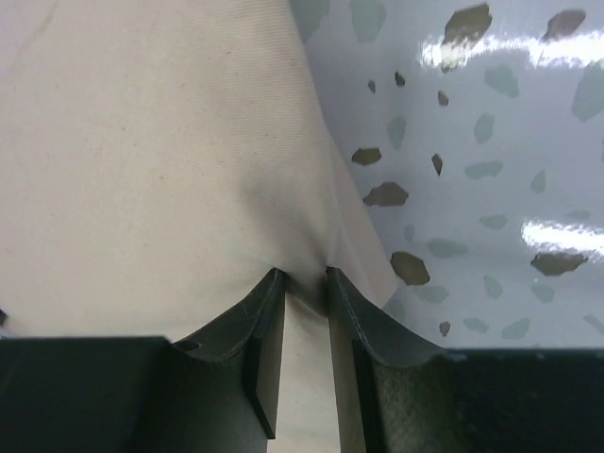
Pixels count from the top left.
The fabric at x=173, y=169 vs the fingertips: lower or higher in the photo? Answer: higher
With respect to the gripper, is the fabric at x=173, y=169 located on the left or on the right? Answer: left
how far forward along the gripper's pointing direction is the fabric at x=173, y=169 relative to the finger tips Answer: 2.7 cm
